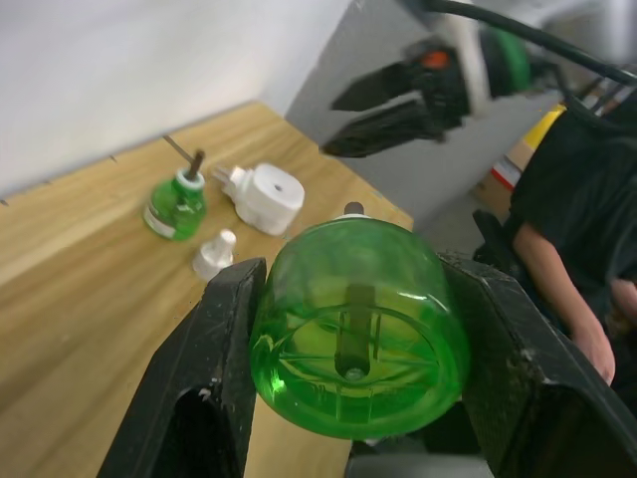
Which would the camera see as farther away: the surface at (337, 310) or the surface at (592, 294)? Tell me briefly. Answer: I think the surface at (592, 294).
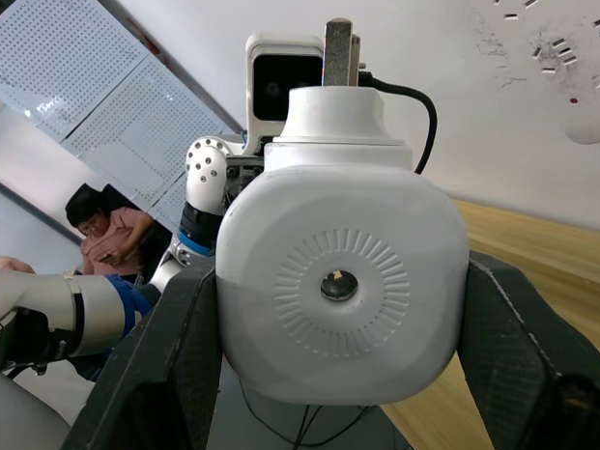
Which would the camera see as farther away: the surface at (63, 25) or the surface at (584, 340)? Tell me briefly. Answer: I think the surface at (63, 25).
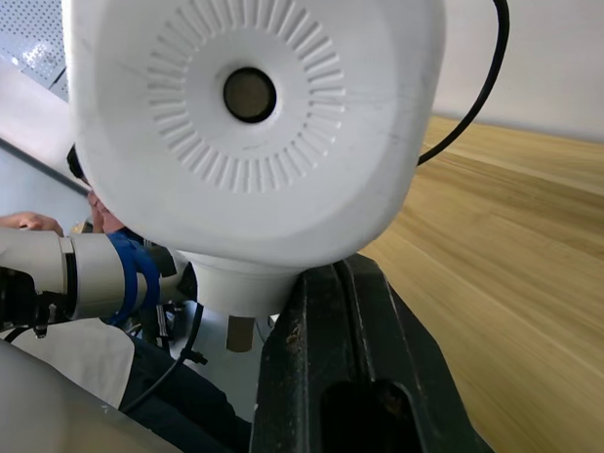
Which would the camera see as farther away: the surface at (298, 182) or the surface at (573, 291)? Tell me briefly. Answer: I think the surface at (573, 291).
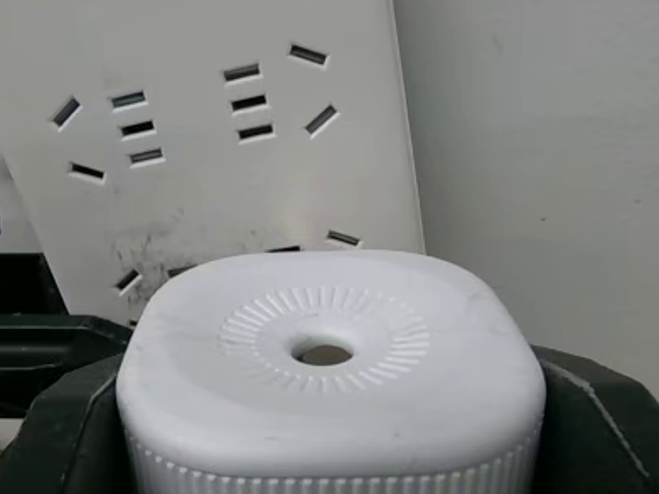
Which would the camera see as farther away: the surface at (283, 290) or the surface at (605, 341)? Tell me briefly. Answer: I think the surface at (605, 341).
